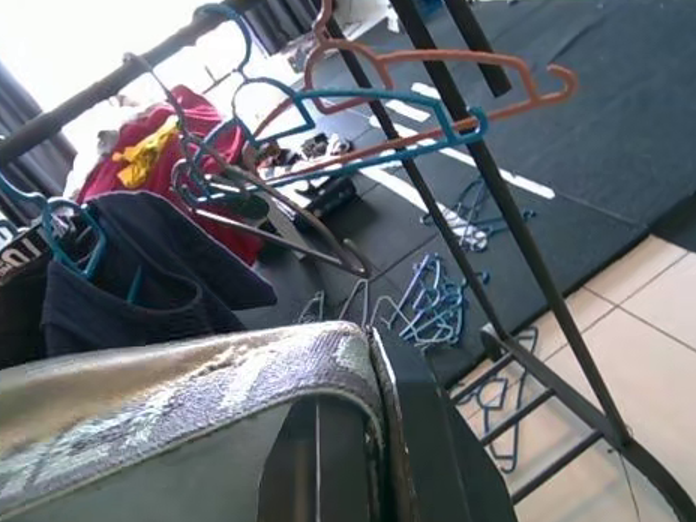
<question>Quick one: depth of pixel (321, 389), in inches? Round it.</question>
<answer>3 in</answer>
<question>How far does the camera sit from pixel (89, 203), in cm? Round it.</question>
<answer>50 cm</answer>
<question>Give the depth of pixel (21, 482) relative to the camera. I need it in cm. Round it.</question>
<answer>9 cm</answer>
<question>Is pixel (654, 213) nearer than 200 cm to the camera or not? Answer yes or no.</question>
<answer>yes</answer>
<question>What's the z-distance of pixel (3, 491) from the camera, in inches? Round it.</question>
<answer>3 in</answer>
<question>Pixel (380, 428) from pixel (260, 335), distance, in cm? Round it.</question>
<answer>3 cm</answer>
